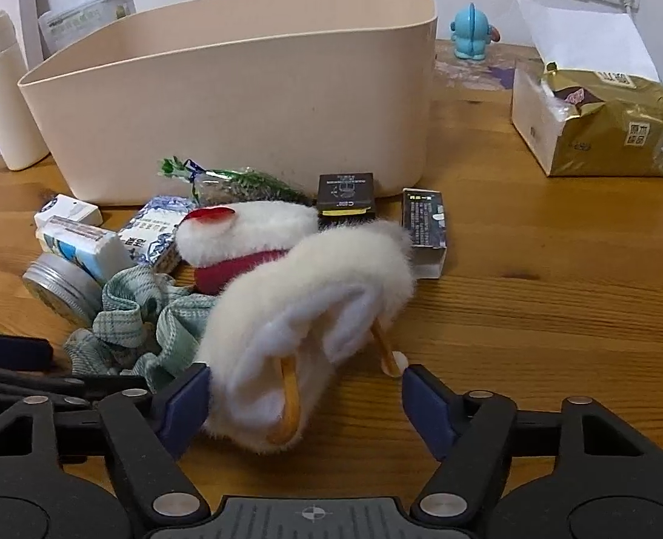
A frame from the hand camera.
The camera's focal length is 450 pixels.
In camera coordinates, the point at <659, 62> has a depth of 51.7 centimetres.
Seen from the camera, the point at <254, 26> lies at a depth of 38.4 centimetres.
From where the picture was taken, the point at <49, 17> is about 38.6 centimetres away.
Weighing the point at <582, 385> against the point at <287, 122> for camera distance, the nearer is the point at <582, 385>.
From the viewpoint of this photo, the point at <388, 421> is 18.7 centimetres away.
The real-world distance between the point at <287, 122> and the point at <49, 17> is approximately 38.4 centimetres.
